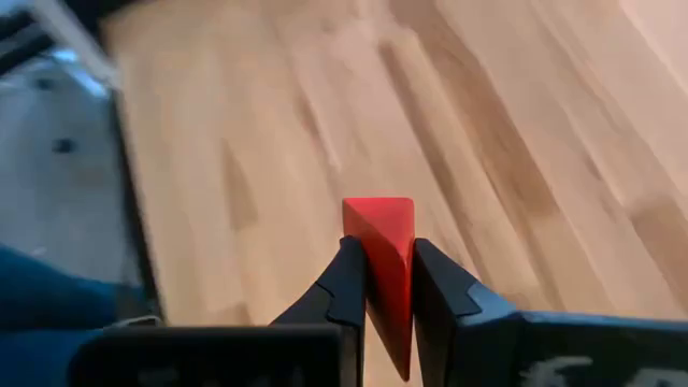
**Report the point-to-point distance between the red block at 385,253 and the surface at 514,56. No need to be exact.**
I get 33 cm.

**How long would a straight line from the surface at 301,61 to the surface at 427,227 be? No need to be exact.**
That's roughly 23 cm.

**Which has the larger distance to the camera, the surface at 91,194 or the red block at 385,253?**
The surface at 91,194 lies farther out.

